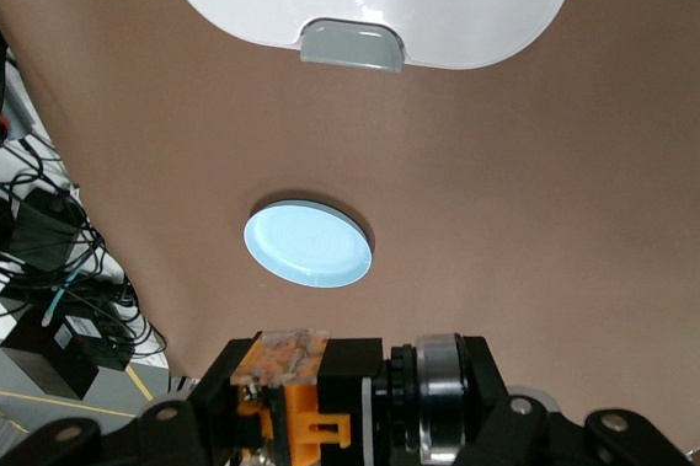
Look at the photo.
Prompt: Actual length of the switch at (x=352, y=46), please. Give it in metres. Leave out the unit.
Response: 0.063

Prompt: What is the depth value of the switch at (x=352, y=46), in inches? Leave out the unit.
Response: 11.7

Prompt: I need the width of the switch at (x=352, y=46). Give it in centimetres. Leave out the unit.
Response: 2.6

